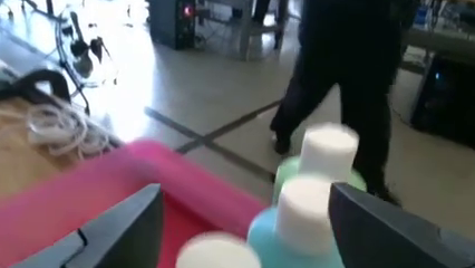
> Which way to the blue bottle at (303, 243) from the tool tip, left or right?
right
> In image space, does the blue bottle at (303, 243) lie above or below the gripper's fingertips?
In the shot, the blue bottle at (303, 243) is below the gripper's fingertips.
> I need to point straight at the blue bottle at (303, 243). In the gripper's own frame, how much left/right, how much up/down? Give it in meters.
You'd move 0.023 m right and 0.035 m down.
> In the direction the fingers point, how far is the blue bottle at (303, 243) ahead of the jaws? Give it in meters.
Roughly 0.026 m.
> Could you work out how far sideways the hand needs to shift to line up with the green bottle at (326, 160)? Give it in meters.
It's 0.041 m right.
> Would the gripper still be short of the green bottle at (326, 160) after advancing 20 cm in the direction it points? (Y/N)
N
